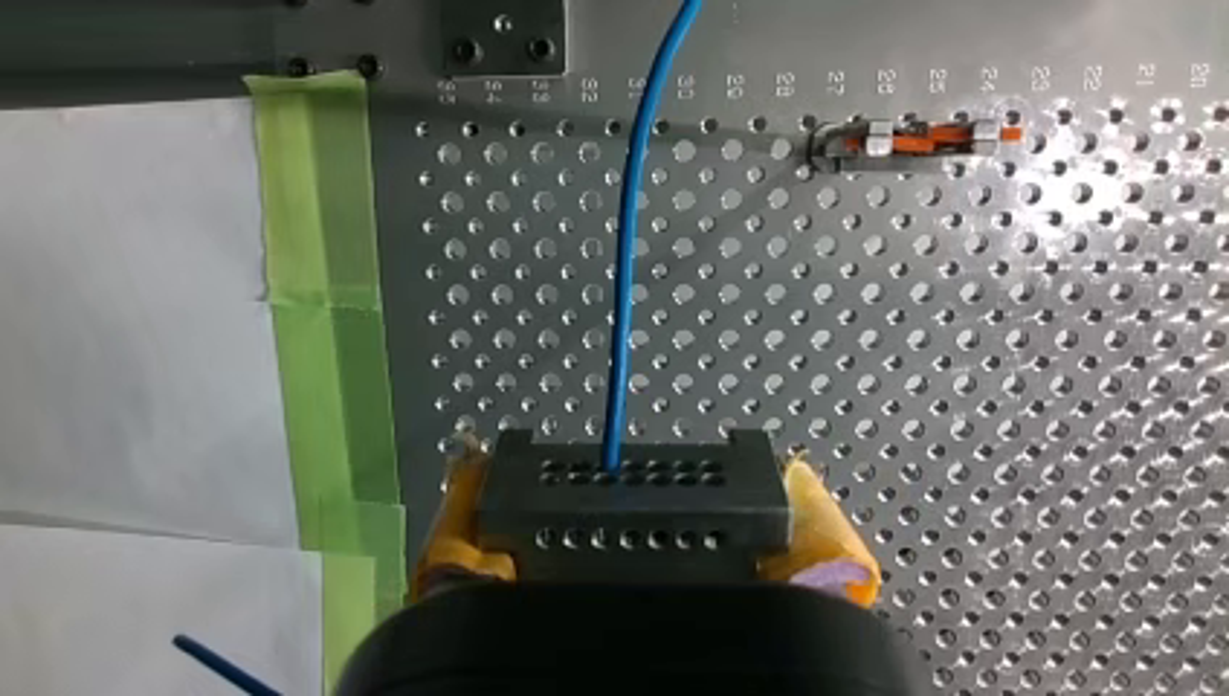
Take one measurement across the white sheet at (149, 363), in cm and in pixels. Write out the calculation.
Real size ~ 19.9 cm
Endpoints: (149, 105), (149, 529)
Apparent size = 529 - 105 = 424 px
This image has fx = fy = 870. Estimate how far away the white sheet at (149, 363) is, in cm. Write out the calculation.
Depth = focal length * real size / apparent size = 870 * 19.9 / 424 = 40.8 cm
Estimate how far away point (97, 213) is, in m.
0.391
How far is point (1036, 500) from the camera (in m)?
0.387
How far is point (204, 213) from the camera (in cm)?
38.7
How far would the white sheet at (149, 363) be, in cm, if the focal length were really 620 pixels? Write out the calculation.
Depth = focal length * real size / apparent size = 620 * 19.9 / 424 = 29.1 cm
